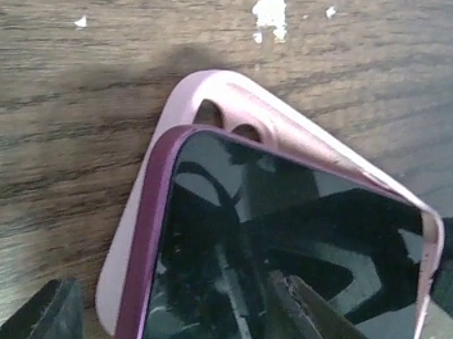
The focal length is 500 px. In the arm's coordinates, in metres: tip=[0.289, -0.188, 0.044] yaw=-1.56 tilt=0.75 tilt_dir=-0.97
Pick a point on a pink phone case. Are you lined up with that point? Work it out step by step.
Pink phone case: at (288, 132)
Where the gripper would land if lowered vertically: (145, 292)
Error right in the picture ≈ 0.067 m
Error up in the picture ≈ 0.029 m
Picture right, in the arm's axes = (cos(yaw), sin(yaw)) = (cos(-1.56), sin(-1.56)) = (0.011, -1.000)
Picture up, in the arm's axes = (-sin(yaw), cos(yaw)) = (1.000, 0.011)
Move = error right × picture right + error up × picture up = 0.067 × (0.011, -1.000) + 0.029 × (1.000, 0.011) = (0.030, -0.067) m
Target = tip + move = (0.289, -0.188) + (0.030, -0.067) = (0.319, -0.255) m
Distance to move = √(0.030² + (-0.067)²) = 0.073 m
Lined up (within 0.02 m)? 0.073 ≥ 0.02, so no
